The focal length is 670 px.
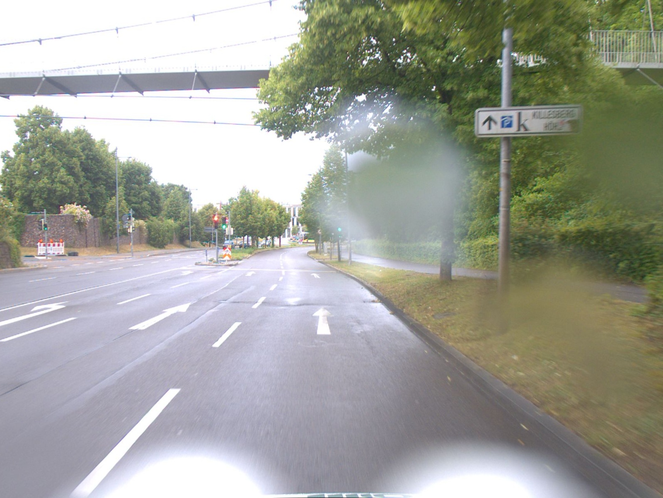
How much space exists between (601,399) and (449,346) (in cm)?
398

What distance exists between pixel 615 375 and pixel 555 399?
576 millimetres

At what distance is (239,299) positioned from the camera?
1779cm

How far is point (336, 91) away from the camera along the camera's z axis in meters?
13.7

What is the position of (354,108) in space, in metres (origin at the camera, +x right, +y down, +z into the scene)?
(0.58, -3.35, 16.75)

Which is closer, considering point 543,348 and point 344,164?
point 543,348

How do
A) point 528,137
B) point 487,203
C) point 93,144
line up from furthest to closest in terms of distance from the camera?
point 93,144 → point 487,203 → point 528,137

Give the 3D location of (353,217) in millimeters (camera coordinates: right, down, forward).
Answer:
(1708, -2365, 52277)

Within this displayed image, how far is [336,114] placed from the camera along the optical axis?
47.5ft

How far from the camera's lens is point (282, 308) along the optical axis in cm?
1598

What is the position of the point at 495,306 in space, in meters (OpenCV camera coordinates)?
(2.84, 0.95, 11.62)

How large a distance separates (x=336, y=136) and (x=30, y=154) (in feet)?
203

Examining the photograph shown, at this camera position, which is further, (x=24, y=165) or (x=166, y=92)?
(x=24, y=165)

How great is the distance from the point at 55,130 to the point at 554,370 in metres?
70.7

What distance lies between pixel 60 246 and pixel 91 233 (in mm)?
10552

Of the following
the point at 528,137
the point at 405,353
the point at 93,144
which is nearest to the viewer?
the point at 405,353

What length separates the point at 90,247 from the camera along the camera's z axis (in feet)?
214

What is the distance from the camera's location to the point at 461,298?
44.6 ft

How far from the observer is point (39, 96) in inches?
982

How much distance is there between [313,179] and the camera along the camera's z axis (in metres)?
54.5

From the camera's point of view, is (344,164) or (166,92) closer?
(166,92)

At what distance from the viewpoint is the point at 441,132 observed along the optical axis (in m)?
15.8

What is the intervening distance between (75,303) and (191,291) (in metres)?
4.63
